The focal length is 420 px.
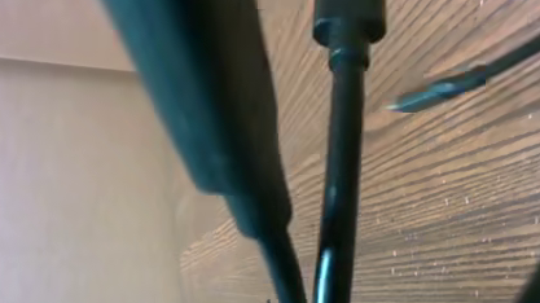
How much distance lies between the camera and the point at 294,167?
1.180ft

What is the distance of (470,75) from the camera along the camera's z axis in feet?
0.602

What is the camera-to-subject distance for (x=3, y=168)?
33.59 inches

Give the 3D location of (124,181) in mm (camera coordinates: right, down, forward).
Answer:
(-299, 65, 912)

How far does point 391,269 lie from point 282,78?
20.1 cm

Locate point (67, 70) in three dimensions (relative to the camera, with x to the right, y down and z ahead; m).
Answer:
(-0.424, -0.170, 0.953)

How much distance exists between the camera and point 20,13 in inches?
28.68

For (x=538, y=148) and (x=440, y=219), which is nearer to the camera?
(x=538, y=148)

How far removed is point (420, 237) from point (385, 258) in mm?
35

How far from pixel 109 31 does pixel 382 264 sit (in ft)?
2.307

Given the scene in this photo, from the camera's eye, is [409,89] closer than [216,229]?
Yes

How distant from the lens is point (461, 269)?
188 mm

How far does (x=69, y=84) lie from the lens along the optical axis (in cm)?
94.4

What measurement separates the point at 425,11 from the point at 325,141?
123mm

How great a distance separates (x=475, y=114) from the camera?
0.181m

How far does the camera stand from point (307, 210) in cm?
33.8

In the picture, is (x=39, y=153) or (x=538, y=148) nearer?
(x=538, y=148)
